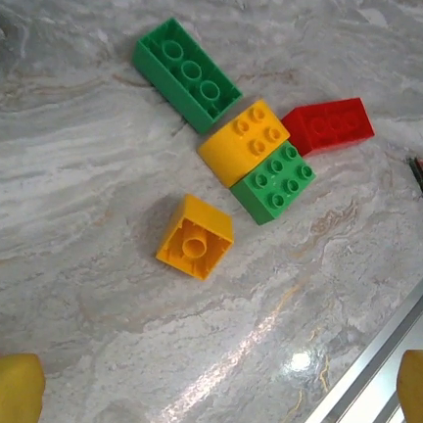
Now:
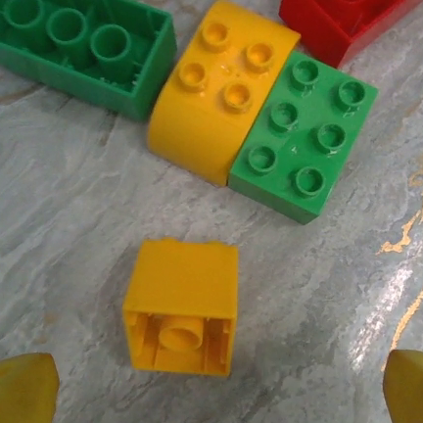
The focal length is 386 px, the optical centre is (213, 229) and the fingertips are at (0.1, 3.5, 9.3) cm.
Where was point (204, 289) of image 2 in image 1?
[219, 225]
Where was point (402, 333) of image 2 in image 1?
[287, 298]
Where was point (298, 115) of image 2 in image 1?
[282, 169]
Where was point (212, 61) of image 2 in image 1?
[252, 125]
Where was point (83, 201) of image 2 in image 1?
[151, 159]
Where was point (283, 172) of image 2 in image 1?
[266, 192]
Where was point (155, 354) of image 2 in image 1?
[168, 255]
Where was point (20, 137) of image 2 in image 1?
[127, 107]
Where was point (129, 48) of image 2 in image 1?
[217, 98]
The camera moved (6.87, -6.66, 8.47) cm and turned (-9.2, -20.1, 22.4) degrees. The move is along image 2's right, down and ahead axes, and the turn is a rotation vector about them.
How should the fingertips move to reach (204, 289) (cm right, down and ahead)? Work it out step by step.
In image 1: (219, 225)
Lens distortion: small
Without the rotation = (219, 225) rotated by (9.2, 20.1, -22.4) degrees = (344, 131)
Disparity in y = 131 - 289 = -158 px
Pixels from centre = 131 - 229 = -98 px
Depth = (focal length * move down - pixels from centre * move ahead) / disparity = (386 * (-6.66) - (-98) * 8.47) / (-158) = (-2570.76 - (-830.06)) / (-158) = -1740.7 / (-158) = 11.0 cm
Right of the camera = (x - centre x) * depth / focal length = (204 - 213) * 11.0 / 386 = -0.3 cm
Down from the camera = (y - centre y) * depth / focal length = (289 - 229) * 11.0 / 386 = 1.7 cm
Offset = (right, down, depth) - fingertips = (-0.3, 1.7, 11.0) - (0.1, 3.5, 9.3) = (-0.4, -1.8, 1.7) cm
Between the fingers? no
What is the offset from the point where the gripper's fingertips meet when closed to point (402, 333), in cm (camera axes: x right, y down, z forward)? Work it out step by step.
In image 1: (287, 298)
Lens distortion: small
Without the rotation = (287, 298) rotated by (9.2, 20.1, -22.4) degrees = (452, 175)
Disparity in y = 175 - 333 = -158 px
Pixels from centre = 175 - 229 = -54 px
Depth = (focal length * move down - pixels from centre * move ahead) / disparity = (386 * (-6.66) - (-54) * 8.47) / (-158) = (-2570.76 - (-457.38)) / (-158) = -2113.38 / (-158) = 13.4 cm
Right of the camera = (x - centre x) * depth / focal length = (402 - 213) * 13.4 / 386 = 6.6 cm
Down from the camera = (y - centre y) * depth / focal length = (333 - 229) * 13.4 / 386 = 3.6 cm
Offset = (right, down, depth) - fingertips = (6.6, 3.6, 13.4) - (0.1, 3.5, 9.3) = (6.5, 0.1, 4.1) cm
Between the fingers? no
